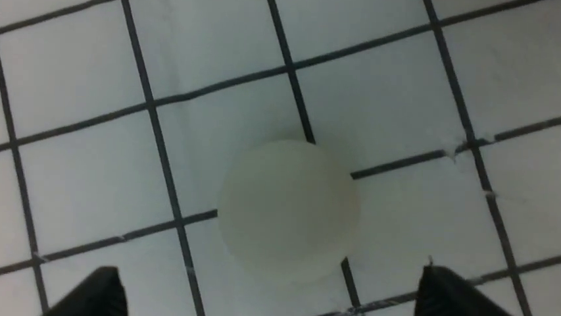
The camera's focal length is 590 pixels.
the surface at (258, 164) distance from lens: 6.9 in.
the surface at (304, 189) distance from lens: 6.8 in.
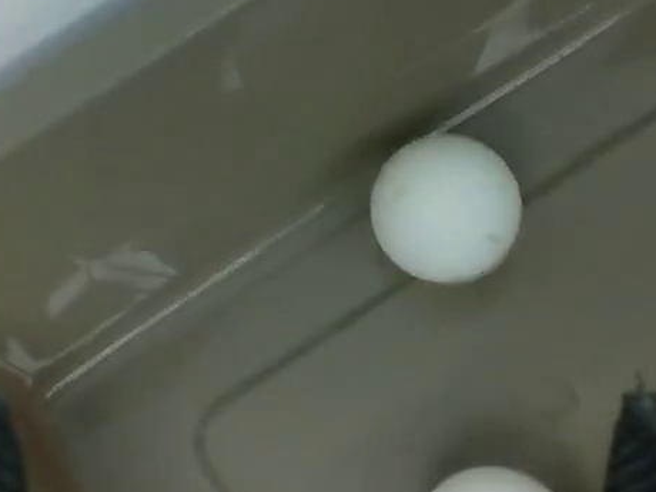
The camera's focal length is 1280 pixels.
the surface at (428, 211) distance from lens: 13.4 in.
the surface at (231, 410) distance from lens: 13.9 in.
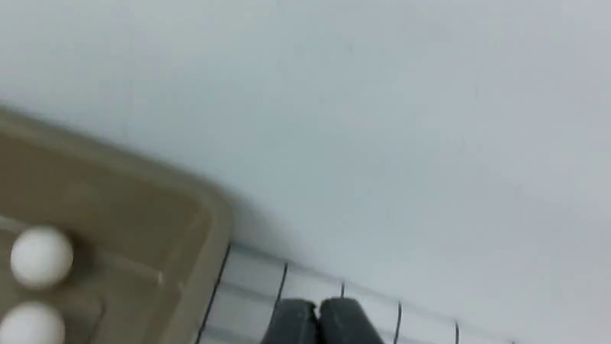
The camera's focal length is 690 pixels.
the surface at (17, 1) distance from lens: 16.3 in.
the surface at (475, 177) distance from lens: 17.3 in.
